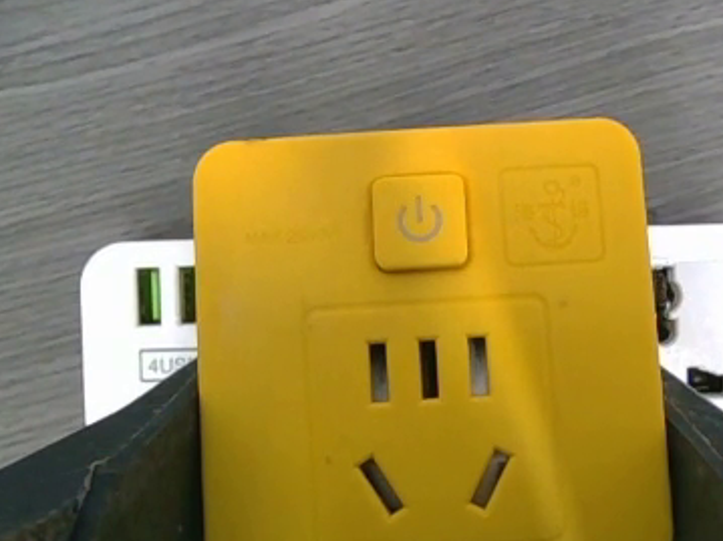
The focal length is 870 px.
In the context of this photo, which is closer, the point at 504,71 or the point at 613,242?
the point at 613,242

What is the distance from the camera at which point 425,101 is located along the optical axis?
0.222 m

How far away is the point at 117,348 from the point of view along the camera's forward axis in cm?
19.4

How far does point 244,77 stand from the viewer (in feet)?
0.742

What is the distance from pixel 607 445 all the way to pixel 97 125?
0.548 ft

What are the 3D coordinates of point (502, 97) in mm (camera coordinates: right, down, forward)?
(36, -44, 220)

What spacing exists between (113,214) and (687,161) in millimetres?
147

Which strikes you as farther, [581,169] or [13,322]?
[13,322]

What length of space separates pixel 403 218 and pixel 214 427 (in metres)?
0.036

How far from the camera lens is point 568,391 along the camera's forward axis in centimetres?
10.9

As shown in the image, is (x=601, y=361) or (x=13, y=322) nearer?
(x=601, y=361)

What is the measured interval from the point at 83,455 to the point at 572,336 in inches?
2.35

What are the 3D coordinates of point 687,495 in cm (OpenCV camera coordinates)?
(3.9, 2.7, 10.1)

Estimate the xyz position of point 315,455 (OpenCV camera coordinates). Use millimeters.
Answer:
(-5, 23, 111)

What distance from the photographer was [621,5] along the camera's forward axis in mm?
217

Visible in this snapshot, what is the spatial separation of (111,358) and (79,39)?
88 millimetres

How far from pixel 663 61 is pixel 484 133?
0.407 feet

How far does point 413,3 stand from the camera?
22.2cm

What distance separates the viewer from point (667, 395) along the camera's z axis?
11.8 centimetres

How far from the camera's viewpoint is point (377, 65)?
223 mm

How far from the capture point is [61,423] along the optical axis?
0.230 meters
